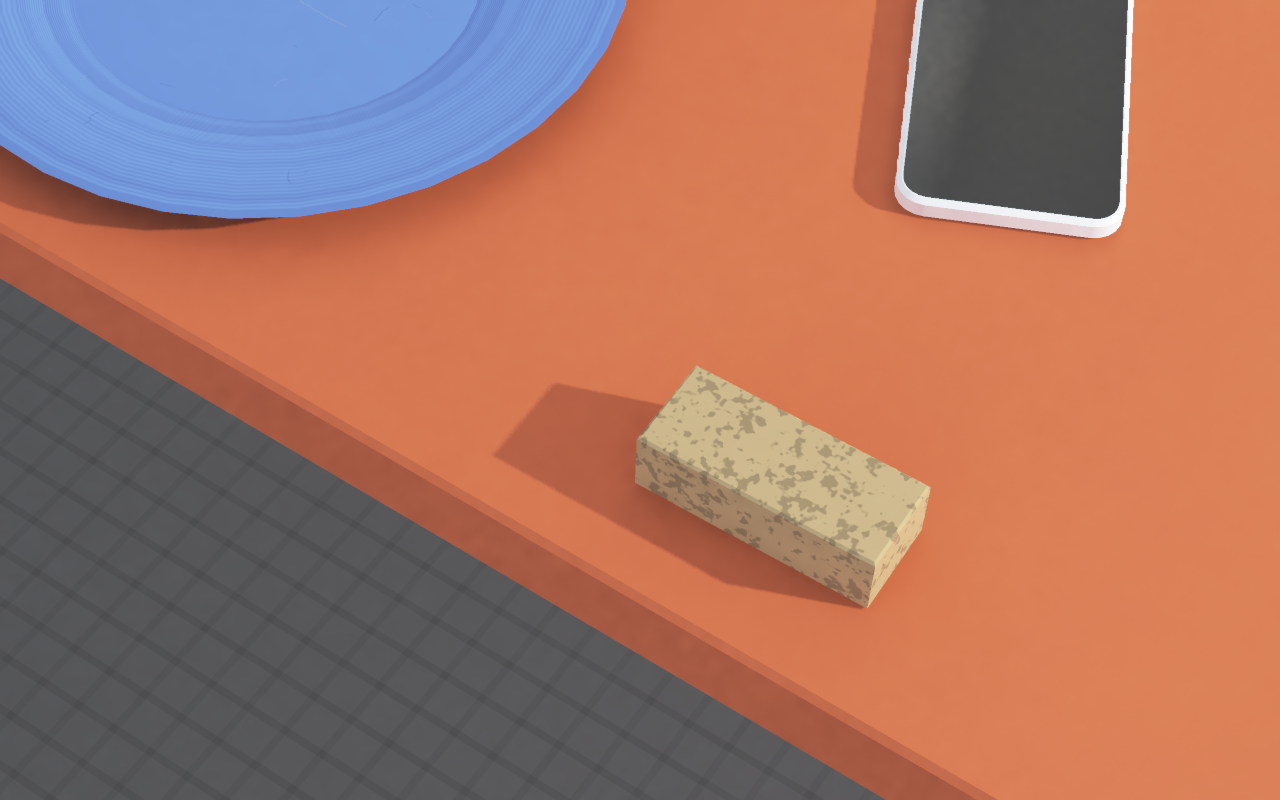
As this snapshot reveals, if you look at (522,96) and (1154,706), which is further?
(522,96)

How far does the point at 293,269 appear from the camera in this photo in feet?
2.337

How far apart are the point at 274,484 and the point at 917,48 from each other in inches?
42.99

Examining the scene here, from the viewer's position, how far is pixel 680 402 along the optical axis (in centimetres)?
65.9

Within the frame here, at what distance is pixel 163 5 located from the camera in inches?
30.38

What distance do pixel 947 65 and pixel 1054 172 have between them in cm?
5.4

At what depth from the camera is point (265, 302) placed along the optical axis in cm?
70.4

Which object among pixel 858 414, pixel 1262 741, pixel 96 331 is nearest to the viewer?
pixel 1262 741

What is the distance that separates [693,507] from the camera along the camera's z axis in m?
0.660

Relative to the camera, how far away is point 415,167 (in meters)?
0.720

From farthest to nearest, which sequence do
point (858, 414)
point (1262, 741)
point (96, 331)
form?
1. point (96, 331)
2. point (858, 414)
3. point (1262, 741)

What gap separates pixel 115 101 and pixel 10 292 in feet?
3.901

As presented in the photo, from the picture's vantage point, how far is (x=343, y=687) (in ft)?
5.503

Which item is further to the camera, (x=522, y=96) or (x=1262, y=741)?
(x=522, y=96)

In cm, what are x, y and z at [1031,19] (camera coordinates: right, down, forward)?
(12.6, -12.3, 77.2)

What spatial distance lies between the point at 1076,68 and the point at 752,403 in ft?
0.595

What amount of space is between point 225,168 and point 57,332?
1.186 m

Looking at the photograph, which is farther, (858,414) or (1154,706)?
(858,414)

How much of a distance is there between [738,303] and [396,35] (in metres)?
0.150

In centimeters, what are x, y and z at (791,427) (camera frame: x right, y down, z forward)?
(4.1, 0.8, 65.4)

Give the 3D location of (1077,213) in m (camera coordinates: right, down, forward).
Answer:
(0.132, -0.056, 0.723)

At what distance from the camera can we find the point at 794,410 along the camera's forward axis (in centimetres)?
68.6

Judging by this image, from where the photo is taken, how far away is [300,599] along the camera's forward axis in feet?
5.642
